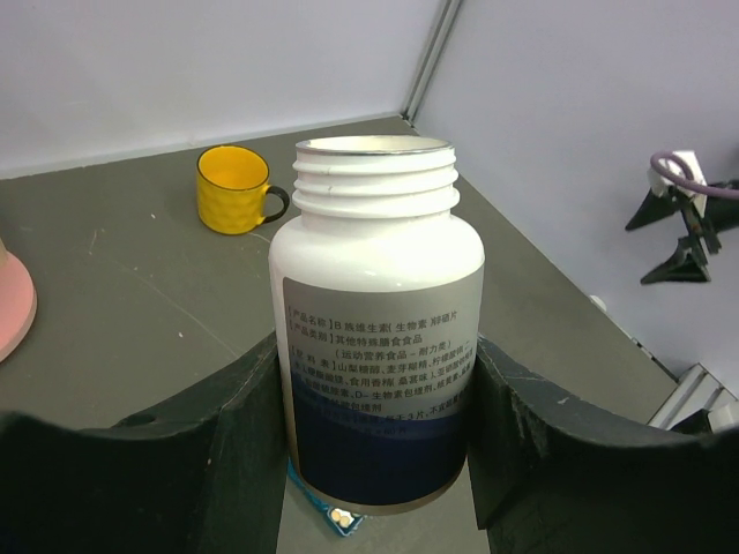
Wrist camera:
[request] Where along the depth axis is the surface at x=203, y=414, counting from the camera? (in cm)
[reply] 7.7 cm from the camera.
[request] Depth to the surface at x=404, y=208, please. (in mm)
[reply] 89 mm.
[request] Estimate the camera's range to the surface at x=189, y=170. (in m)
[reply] Somewhere near 0.661 m.
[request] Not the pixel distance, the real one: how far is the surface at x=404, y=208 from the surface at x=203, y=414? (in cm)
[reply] approx 5.2 cm
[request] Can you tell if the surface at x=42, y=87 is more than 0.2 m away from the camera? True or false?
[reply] true
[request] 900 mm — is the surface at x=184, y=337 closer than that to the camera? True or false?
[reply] true
